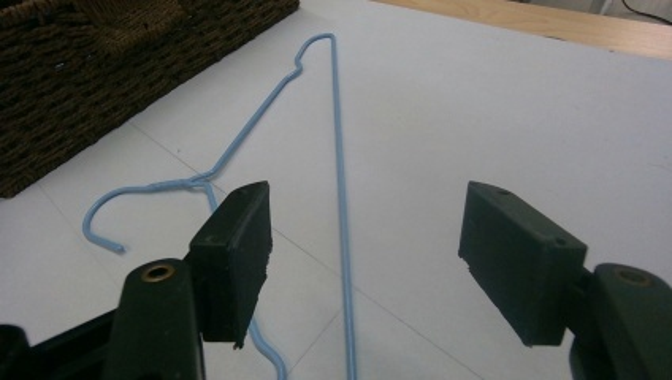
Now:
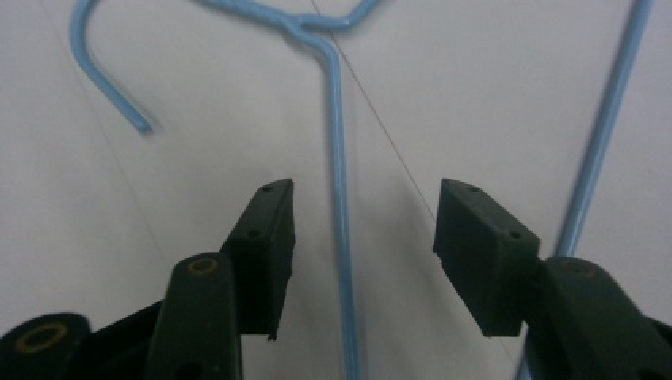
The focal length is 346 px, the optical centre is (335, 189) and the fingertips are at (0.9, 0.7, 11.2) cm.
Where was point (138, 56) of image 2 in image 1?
[116, 223]
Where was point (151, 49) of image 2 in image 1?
[123, 218]
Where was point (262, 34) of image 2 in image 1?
[176, 193]
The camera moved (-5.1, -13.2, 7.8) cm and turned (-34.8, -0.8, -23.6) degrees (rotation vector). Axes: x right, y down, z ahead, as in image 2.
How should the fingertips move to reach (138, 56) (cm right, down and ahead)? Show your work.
Same point in image 1: (116, 223)
Lens distortion: small
Corrected for the turn = (116, 223) rotated by (34.8, 0.8, 23.6) degrees = (128, -118)
Shift in y = -118 - 56 = -174 px
Pixels from centre = -118 - 189 = -307 px
Depth = (focal length · move down - pixels from centre · move ahead) / shift = (346 · (-13.2) - (-307) · 7.8) / (-174) = (-4567.2 - (-2394.6)) / (-174) = -2172.6 / (-174) = 12.5 cm
Right of the camera = (x - centre x) · depth / focal length = (138 - 335) · 12.5 / 346 = -7.1 cm
Down from the camera = (y - centre y) · depth / focal length = (56 - 189) · 12.5 / 346 = -4.8 cm
Offset = (right, down, depth) - fingertips = (-7.1, -4.8, 12.5) - (0.9, 0.7, 11.2) = (-8.0, -5.5, 1.3) cm
Between the fingers? no
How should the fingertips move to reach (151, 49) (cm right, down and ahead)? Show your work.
Same point in image 1: (123, 218)
Lens distortion: small
Corrected for the turn = (123, 218) rotated by (34.8, 0.8, 23.6) degrees = (136, -121)
Shift in y = -121 - 49 = -170 px
Pixels from centre = -121 - 189 = -310 px
Depth = (focal length · move down - pixels from centre · move ahead) / shift = (346 · (-13.2) - (-310) · 7.8) / (-170) = (-4567.2 - (-2418)) / (-170) = -2149.2 / (-170) = 12.6 cm
Right of the camera = (x - centre x) · depth / focal length = (151 - 335) · 12.6 / 346 = -6.7 cm
Down from the camera = (y - centre y) · depth / focal length = (49 - 189) · 12.6 / 346 = -5.1 cm
Offset = (right, down, depth) - fingertips = (-6.7, -5.1, 12.6) - (0.9, 0.7, 11.2) = (-7.6, -5.8, 1.4) cm
Between the fingers? no
